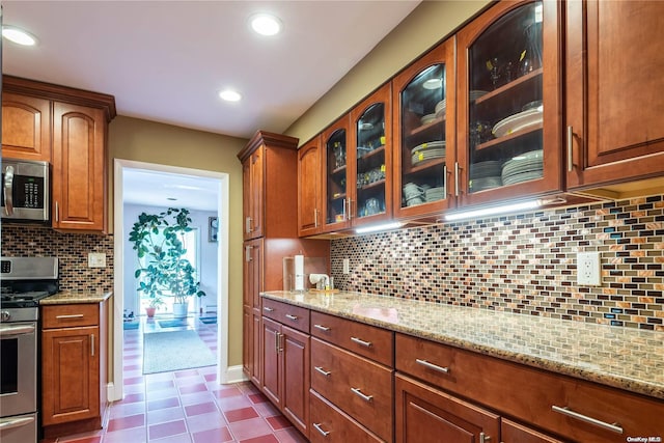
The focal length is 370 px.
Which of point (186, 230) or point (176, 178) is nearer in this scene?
point (176, 178)

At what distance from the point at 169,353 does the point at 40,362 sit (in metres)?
2.23

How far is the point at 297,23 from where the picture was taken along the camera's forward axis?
1985 mm

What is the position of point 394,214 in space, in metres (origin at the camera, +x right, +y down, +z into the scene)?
(0.34, -0.04, 1.97)

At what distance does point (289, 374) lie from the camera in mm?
2418

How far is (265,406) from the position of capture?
114 inches

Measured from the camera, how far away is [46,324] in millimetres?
2404

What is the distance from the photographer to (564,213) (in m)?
1.47

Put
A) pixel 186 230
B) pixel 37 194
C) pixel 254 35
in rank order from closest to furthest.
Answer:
pixel 254 35, pixel 37 194, pixel 186 230

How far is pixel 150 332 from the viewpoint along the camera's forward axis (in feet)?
19.0

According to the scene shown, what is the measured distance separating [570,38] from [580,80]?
0.15 m

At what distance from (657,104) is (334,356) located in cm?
162

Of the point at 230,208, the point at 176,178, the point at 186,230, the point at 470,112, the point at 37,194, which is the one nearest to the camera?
the point at 470,112

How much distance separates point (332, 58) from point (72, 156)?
2027 millimetres

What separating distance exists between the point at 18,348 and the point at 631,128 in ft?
10.6

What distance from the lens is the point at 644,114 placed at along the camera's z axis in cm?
101

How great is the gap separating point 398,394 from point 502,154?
1.03 metres

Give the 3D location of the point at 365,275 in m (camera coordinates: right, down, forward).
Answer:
(0.25, 0.40, 2.71)

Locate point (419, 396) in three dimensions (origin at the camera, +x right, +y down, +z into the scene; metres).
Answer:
(0.32, 0.65, 1.35)

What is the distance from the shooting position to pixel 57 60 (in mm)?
2332

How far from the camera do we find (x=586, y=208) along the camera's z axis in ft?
4.59

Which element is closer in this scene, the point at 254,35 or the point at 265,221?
the point at 254,35

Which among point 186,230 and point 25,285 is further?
point 186,230
